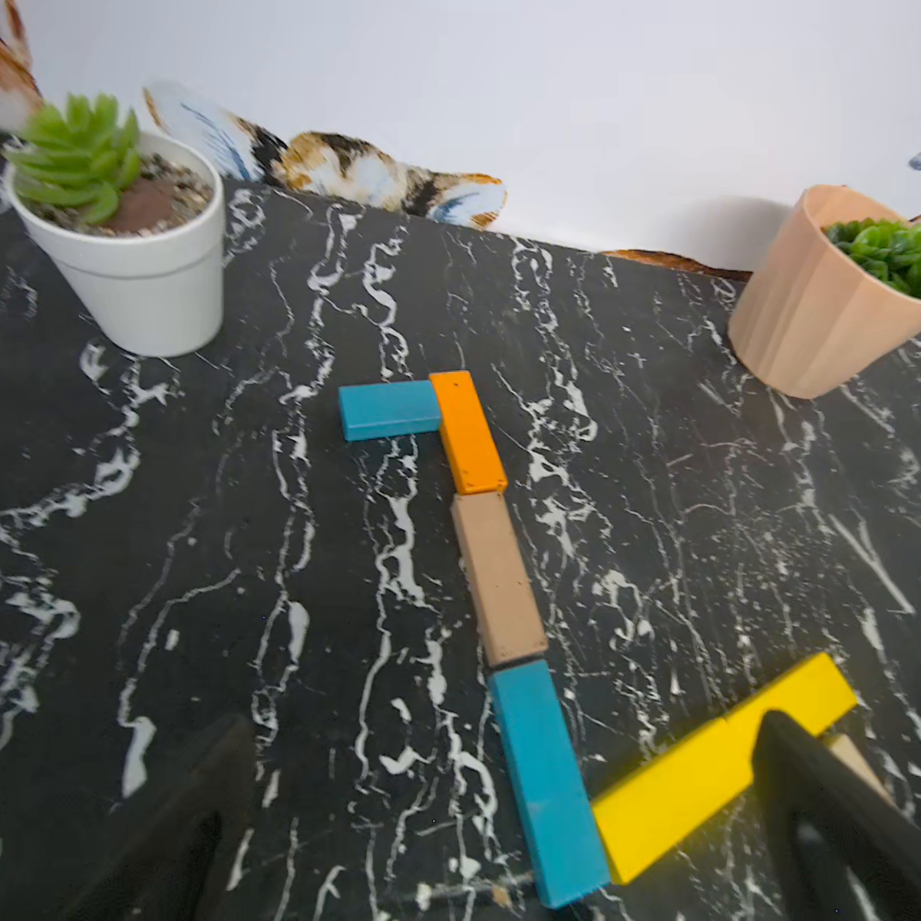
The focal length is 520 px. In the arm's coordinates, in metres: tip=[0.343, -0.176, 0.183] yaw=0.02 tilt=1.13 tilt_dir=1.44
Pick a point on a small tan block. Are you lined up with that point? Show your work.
Small tan block: pixel (513, 635)
Spot straight below the gripper: (391, 810)
Error right in the picture: about 0.051 m
Error up in the picture: about 0.071 m
Picture right, in the arm's axes = (cos(yaw), sin(yaw)) = (cos(0.02), sin(0.02)) = (1.000, 0.020)
Picture up, in the arm's axes = (-sin(yaw), cos(yaw)) = (-0.020, 1.000)
Move = error right * picture right + error up * picture up = 0.051 * (1.000, 0.020) + 0.071 * (-0.020, 1.000) = (0.050, 0.072) m
New position = tip + move = (0.343, -0.176) + (0.050, 0.072) = (0.393, -0.104) m
Length of the move = sqrt(0.050^2 + 0.072^2) = 0.088 m
Lined up (within 0.02 m)? 0.088 >= 0.02, so no
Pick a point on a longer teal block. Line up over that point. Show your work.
Longer teal block: pixel (569, 861)
Spot straight below the gripper: (391, 810)
Error right in the picture: about 0.076 m
Error up in the picture: about -0.018 m
Picture right, in the arm's axes = (cos(yaw), sin(yaw)) = (cos(0.02), sin(0.02)) = (1.000, 0.020)
Picture up, in the arm's axes = (-sin(yaw), cos(yaw)) = (-0.020, 1.000)
Move = error right * picture right + error up * picture up = 0.076 * (1.000, 0.020) + (-0.018) * (-0.020, 1.000) = (0.076, -0.016) m
New position = tip + move = (0.343, -0.176) + (0.076, -0.016) = (0.419, -0.192) m
Length of the move = sqrt(0.076^2 + (-0.016)^2) = 0.078 m
Lined up before the move (within 0.02 m)? 0.078 >= 0.02, so no
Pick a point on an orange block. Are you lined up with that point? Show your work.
Orange block: pixel (477, 471)
Spot straight below the gripper: (391, 810)
Error right in the picture: about 0.029 m
Error up in the picture: about 0.162 m
Picture right, in the arm's axes = (cos(yaw), sin(yaw)) = (cos(0.02), sin(0.02)) = (1.000, 0.020)
Picture up, in the arm's axes = (-sin(yaw), cos(yaw)) = (-0.020, 1.000)
Move = error right * picture right + error up * picture up = 0.029 * (1.000, 0.020) + 0.162 * (-0.020, 1.000) = (0.026, 0.163) m
New position = tip + move = (0.343, -0.176) + (0.026, 0.163) = (0.369, -0.013) m
Length of the move = sqrt(0.026^2 + 0.163^2) = 0.165 m
Lined up (within 0.02 m)? 0.165 >= 0.02, so no
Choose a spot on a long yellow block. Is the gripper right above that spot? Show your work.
Long yellow block: pixel (677, 791)
Spot straight below the gripper: (391, 810)
Error right in the picture: about 0.132 m
Error up in the picture: about 0.007 m
Picture right, in the arm's axes = (cos(yaw), sin(yaw)) = (cos(0.02), sin(0.02)) = (1.000, 0.020)
Picture up, in the arm's axes = (-sin(yaw), cos(yaw)) = (-0.020, 1.000)
Move = error right * picture right + error up * picture up = 0.132 * (1.000, 0.020) + 0.007 * (-0.020, 1.000) = (0.132, 0.010) m
New position = tip + move = (0.343, -0.176) + (0.132, 0.010) = (0.475, -0.166) m
Length of the move = sqrt(0.132^2 + 0.010^2) = 0.132 m
Lined up (within 0.02 m)? 0.132 >= 0.02, so no
